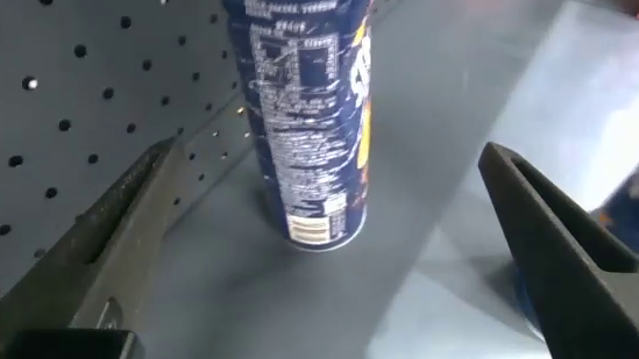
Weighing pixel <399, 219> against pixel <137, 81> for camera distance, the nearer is pixel <137, 81>.
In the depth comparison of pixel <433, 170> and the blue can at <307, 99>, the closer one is the blue can at <307, 99>.
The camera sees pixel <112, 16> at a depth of 16.1cm.
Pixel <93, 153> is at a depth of 18.4cm.
